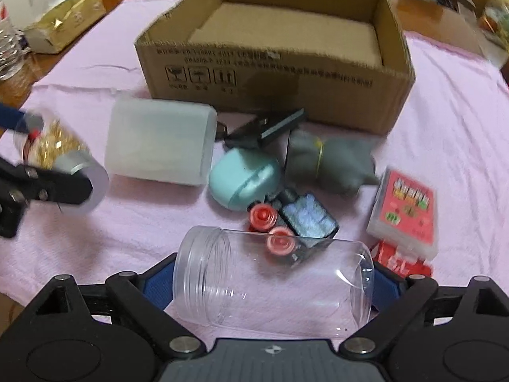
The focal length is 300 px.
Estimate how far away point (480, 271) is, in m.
0.21
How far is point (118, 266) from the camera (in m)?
0.20
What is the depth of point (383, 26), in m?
0.33
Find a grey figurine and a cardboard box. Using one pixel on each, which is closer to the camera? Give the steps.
Grey figurine: at (341, 166), depth: about 20.8 cm
Cardboard box: at (273, 22), depth: about 36.2 cm
Depths: 20.8 < 36.2
Closer: grey figurine
